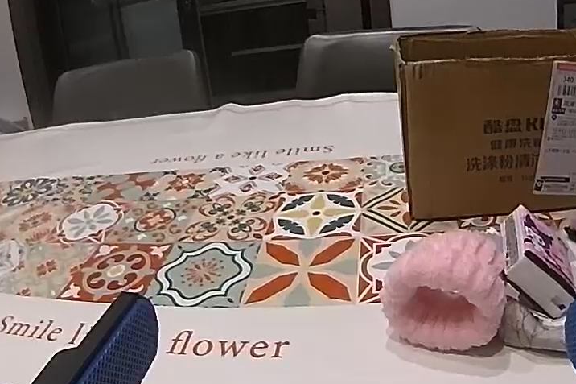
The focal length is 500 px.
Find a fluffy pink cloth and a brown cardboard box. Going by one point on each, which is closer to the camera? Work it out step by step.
Fluffy pink cloth: at (445, 289), depth: about 27.9 cm
Brown cardboard box: at (471, 92), depth: about 40.4 cm
Depths: 27.9 < 40.4
Closer: fluffy pink cloth
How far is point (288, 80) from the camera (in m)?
3.62
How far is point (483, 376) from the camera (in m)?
0.28
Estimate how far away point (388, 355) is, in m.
0.30
